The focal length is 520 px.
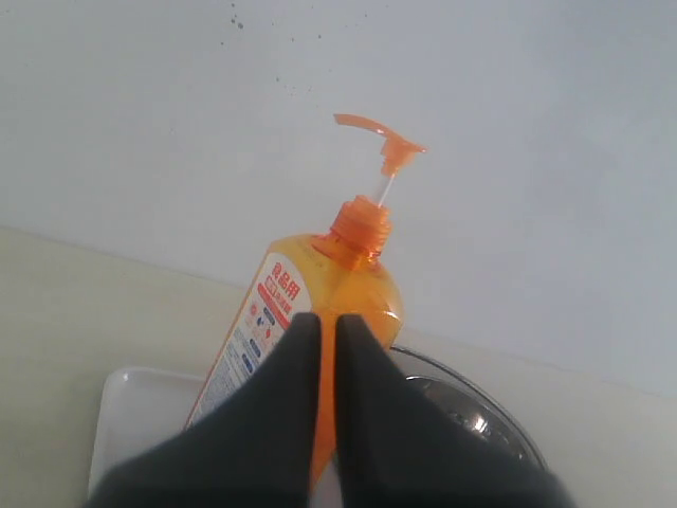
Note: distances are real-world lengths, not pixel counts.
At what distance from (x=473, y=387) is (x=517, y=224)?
307 millimetres

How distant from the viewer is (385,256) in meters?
0.76

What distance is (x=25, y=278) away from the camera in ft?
1.79

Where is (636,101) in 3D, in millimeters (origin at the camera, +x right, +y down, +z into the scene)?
(417, -180, 732)

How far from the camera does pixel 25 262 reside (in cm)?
57.2

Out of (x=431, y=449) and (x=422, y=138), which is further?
(x=422, y=138)

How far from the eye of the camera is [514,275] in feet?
2.74

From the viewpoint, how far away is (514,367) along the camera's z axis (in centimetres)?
89.1

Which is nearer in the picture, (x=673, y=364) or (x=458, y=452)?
(x=458, y=452)

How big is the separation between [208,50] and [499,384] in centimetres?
62.5

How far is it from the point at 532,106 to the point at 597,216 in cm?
23.5

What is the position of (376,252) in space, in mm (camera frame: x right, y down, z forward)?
(26, 14, 335)

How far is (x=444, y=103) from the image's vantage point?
665 mm

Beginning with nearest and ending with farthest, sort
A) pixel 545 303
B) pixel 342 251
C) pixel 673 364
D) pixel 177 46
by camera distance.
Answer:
pixel 342 251, pixel 177 46, pixel 545 303, pixel 673 364

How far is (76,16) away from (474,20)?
1.442 ft

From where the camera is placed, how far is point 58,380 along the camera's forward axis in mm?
434

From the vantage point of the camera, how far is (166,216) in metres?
0.65

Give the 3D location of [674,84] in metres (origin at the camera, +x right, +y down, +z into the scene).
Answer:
(0.471, -0.204, 0.732)

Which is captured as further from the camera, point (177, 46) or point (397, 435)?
point (177, 46)

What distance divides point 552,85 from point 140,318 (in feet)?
1.92

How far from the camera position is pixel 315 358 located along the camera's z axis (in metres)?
0.10

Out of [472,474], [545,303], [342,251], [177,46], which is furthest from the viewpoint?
[545,303]

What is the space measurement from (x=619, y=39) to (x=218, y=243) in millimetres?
585
